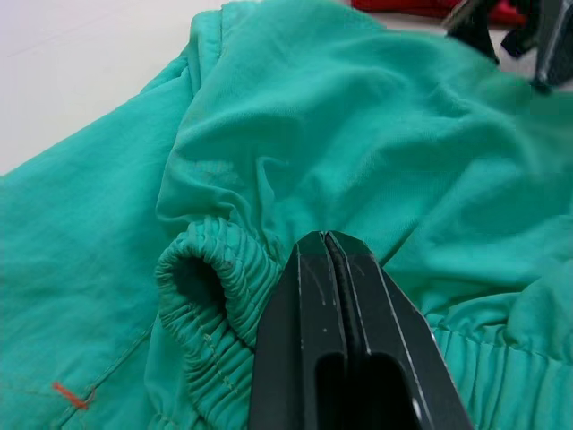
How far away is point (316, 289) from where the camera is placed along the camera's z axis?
6.5cm

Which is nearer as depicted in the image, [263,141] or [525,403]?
[525,403]

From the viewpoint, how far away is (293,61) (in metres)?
0.12

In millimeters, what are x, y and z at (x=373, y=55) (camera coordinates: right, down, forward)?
(32, -58, 127)

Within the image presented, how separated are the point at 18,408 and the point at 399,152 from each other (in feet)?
0.37

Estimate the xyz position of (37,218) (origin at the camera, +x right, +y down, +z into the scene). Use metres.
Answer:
(-0.067, 0.001, 0.093)

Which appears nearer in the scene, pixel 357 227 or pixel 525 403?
pixel 525 403

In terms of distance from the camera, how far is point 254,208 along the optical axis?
9.9 cm

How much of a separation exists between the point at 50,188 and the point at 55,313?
0.04 m

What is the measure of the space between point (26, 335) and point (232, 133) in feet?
0.23

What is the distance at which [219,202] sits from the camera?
0.09 m

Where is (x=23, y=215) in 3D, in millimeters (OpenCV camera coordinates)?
(-70, 0, 93)

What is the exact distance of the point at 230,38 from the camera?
12.3 centimetres

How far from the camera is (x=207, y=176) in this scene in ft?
0.31

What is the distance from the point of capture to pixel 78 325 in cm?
8.4

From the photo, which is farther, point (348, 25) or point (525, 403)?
point (348, 25)

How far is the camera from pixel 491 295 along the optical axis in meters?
0.09

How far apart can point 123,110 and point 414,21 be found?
223mm

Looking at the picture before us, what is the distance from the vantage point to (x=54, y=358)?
0.08 meters

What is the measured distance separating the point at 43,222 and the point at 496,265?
0.12 m

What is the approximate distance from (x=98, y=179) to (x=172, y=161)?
0.091 ft
